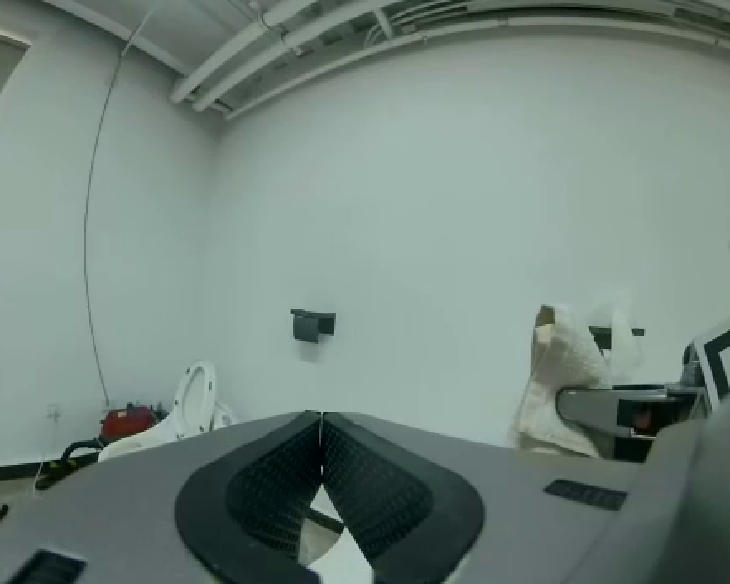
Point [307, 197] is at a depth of 121.9 cm.
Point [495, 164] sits 89.3 cm from the camera.
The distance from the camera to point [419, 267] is 98.9 cm.
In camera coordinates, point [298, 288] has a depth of 119.2 cm.
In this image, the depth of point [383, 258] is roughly 104.7 cm.
